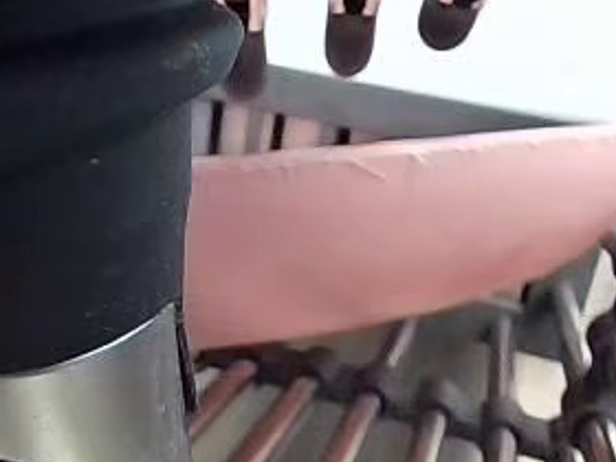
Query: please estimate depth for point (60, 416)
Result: Its depth is about 2.4 inches.
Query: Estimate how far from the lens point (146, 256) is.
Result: Looks like 2.3 inches.
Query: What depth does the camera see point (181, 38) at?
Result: I'd say 2.0 inches.
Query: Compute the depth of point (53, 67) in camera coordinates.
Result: Somewhere near 1.8 inches.
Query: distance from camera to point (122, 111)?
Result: Its depth is about 1.9 inches.
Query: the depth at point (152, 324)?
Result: Roughly 2.5 inches.
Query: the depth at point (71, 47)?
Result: It's about 1.8 inches away.
